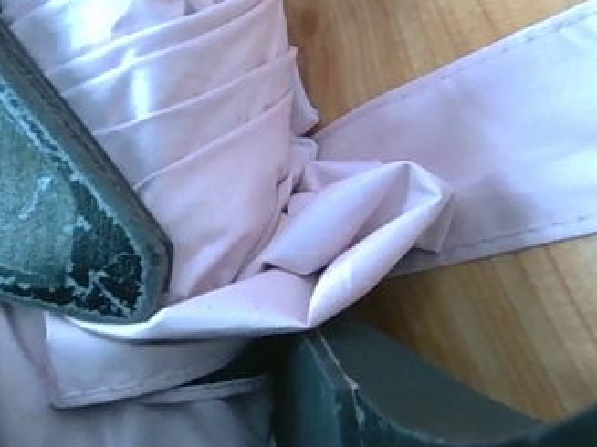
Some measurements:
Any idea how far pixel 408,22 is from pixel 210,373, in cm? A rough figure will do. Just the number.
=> 7
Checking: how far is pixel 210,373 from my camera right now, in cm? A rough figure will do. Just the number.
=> 11
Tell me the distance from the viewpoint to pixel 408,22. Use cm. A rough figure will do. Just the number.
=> 13
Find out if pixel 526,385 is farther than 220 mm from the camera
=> no
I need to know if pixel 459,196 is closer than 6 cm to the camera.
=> no
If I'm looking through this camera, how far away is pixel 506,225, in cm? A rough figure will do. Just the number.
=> 12
